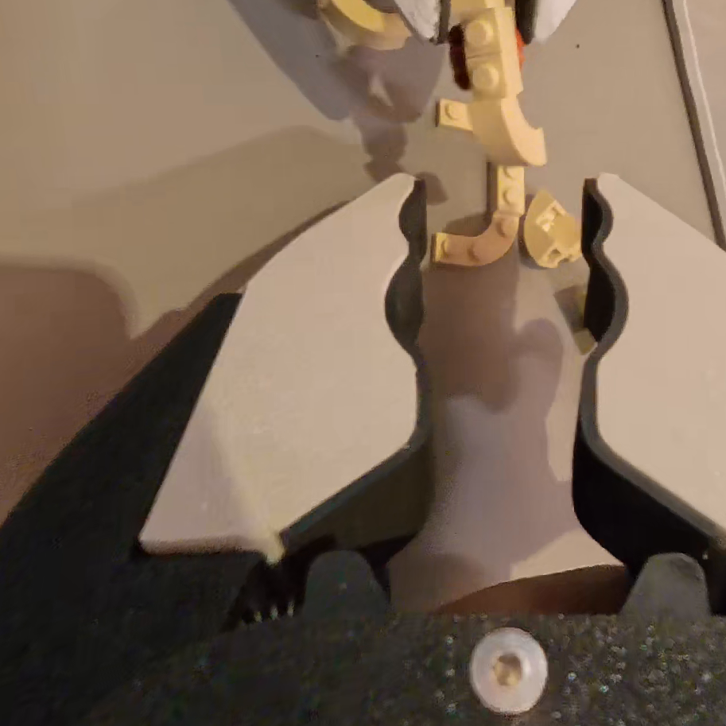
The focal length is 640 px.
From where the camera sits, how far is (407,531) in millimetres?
83

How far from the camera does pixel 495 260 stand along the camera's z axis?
16.3cm

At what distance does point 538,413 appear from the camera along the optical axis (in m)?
0.165

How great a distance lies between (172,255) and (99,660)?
97 mm

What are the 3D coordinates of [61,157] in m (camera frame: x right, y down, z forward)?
(-0.061, -0.045, 0.145)

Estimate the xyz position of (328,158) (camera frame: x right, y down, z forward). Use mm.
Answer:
(-8, -52, 159)

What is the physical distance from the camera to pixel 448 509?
0.156 m

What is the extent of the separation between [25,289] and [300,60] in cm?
8.0

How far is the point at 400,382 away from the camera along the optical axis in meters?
0.082

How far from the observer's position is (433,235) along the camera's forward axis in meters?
0.161

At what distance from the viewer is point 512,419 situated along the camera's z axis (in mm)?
163

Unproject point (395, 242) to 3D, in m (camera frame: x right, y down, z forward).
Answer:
(0.006, -0.020, 0.103)

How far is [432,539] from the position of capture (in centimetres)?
15.4

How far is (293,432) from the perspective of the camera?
0.079m
